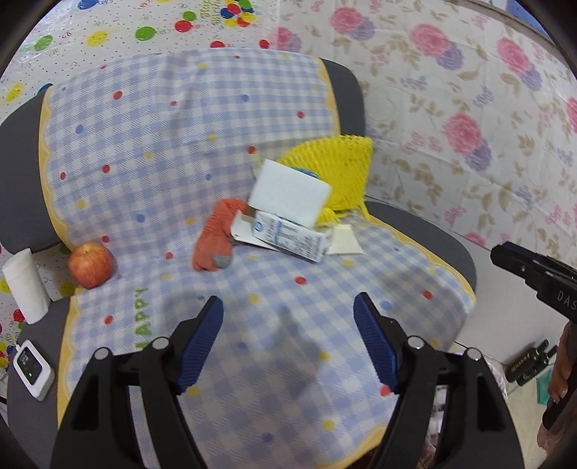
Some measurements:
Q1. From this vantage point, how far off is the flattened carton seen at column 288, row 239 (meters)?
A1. Its depth is about 0.299 m.

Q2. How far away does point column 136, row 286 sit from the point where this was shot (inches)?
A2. Around 10.0 in.

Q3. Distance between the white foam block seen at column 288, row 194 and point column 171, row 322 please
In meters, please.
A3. Close to 0.220 m.

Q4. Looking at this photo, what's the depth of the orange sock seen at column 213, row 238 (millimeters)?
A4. Close to 328 mm.

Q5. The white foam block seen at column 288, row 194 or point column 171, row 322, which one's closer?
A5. That's point column 171, row 322.

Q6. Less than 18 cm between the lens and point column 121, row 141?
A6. Nope

